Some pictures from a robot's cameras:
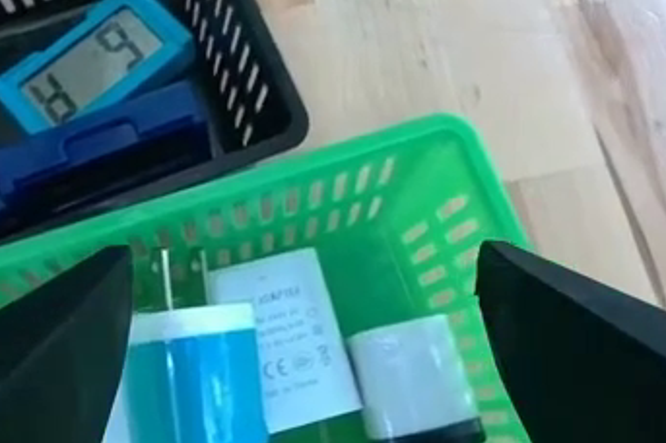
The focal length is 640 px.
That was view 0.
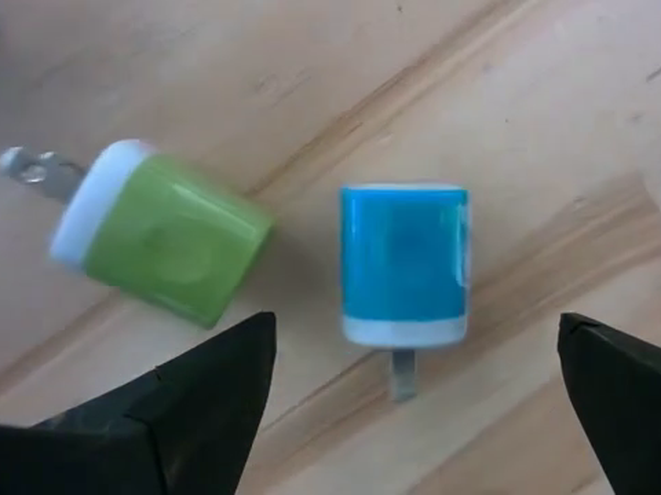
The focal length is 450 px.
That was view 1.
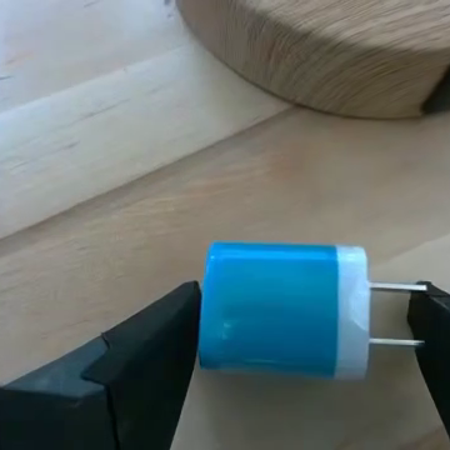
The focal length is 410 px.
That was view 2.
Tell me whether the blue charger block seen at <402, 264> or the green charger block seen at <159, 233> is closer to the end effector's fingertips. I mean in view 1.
The answer is the blue charger block.
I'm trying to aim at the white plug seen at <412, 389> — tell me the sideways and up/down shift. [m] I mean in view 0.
Go 0.029 m right and 0.055 m down.
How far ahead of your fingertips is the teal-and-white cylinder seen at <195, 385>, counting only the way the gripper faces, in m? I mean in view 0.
0.022 m.
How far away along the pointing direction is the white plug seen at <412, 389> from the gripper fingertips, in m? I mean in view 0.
The white plug seen at <412, 389> is 0.037 m ahead.
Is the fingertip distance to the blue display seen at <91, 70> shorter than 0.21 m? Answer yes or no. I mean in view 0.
yes
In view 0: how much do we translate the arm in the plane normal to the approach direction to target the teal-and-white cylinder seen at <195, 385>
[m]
Move the gripper 0.025 m left and 0.041 m down.
